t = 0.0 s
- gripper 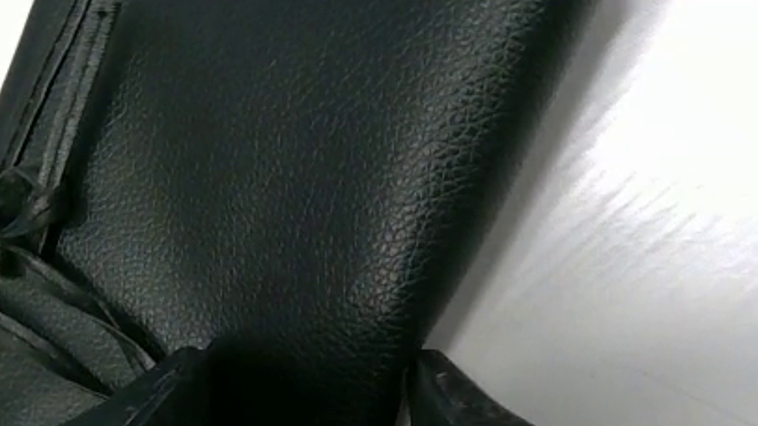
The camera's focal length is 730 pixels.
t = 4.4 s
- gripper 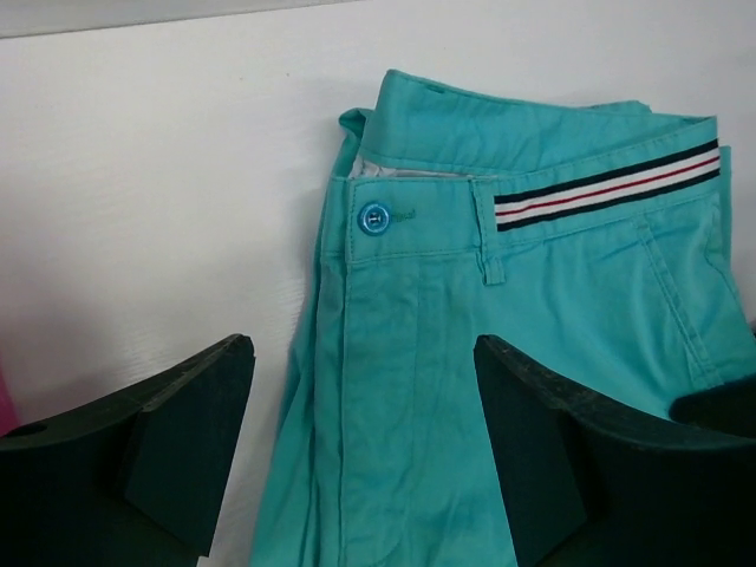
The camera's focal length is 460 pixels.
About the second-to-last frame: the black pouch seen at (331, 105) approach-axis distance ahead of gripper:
3 centimeters.
